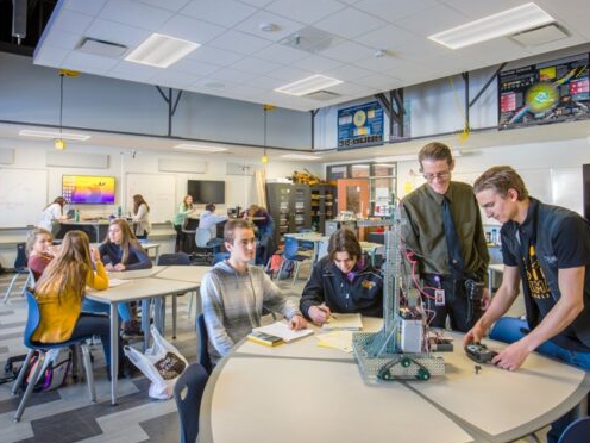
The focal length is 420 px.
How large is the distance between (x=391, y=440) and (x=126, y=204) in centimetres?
911

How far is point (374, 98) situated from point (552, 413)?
7.82 metres

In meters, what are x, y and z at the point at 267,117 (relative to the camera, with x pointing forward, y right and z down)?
(9.36, -0.63, -2.39)

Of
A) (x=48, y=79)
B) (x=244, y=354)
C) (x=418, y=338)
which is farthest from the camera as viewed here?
(x=48, y=79)

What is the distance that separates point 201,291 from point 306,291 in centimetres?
65

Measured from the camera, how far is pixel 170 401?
3174 mm

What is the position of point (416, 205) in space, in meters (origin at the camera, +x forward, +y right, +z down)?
(2.53, 0.75, -0.10)

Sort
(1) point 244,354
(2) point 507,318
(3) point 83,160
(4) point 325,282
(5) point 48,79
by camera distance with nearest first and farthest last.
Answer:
(1) point 244,354 → (2) point 507,318 → (4) point 325,282 → (5) point 48,79 → (3) point 83,160

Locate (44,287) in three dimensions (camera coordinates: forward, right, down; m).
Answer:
(2.98, -1.72, 0.45)

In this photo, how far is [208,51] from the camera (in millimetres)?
4723

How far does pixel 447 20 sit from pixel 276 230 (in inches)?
295

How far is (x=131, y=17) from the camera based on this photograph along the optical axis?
3.86 metres

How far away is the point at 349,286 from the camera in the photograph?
265 cm

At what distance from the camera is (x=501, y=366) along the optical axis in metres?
1.66

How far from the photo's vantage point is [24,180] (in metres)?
8.23

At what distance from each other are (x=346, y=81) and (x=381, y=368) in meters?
5.00

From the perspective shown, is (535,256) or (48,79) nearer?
(535,256)

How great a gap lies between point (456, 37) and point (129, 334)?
460cm

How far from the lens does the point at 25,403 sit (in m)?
2.97

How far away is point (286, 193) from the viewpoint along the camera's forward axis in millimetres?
11037

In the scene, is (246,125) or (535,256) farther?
(246,125)

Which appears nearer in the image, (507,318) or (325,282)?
(507,318)

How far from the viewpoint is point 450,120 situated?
704 cm
